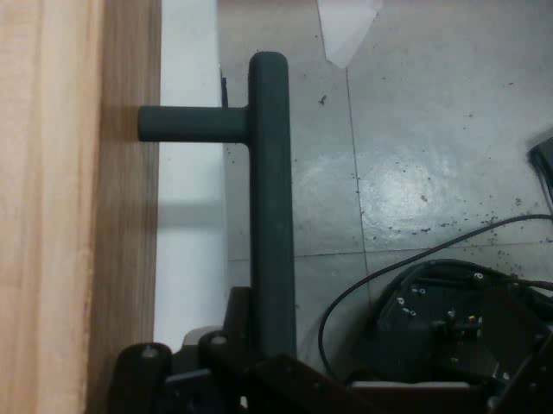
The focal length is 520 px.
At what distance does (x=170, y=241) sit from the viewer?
258mm

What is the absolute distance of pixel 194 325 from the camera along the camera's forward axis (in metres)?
0.251

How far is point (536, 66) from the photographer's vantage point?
0.965 meters

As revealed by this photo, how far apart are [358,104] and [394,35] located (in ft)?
0.502

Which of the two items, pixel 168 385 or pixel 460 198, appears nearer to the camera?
pixel 168 385

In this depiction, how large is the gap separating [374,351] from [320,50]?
0.534 metres

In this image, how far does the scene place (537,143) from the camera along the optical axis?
92.8 cm

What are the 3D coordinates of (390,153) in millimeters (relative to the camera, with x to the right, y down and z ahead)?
(197, -92, 903)

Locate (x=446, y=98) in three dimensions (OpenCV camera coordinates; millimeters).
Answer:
(301, -192, 936)

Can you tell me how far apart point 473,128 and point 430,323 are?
0.398 metres

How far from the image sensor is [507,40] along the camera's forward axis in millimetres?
972

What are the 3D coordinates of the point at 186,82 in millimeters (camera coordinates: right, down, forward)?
(-48, -66, 276)

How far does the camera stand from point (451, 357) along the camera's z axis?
686mm

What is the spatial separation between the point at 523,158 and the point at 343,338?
450 millimetres

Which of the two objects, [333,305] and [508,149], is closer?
[333,305]

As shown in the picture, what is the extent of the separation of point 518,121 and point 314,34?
394mm

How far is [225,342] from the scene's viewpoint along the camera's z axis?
12.7cm

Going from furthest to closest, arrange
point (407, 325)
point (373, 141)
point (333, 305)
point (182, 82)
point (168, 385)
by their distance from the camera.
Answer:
point (373, 141)
point (333, 305)
point (407, 325)
point (182, 82)
point (168, 385)

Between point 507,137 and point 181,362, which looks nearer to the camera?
point 181,362

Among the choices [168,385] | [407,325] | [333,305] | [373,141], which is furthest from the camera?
[373,141]

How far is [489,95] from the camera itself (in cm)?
94.5

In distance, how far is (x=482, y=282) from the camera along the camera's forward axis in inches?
28.12

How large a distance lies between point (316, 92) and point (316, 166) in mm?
134
